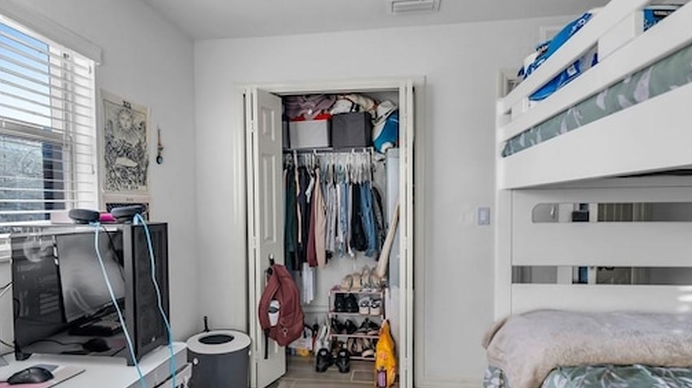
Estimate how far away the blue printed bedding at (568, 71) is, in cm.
142.7
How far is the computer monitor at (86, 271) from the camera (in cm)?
152.9
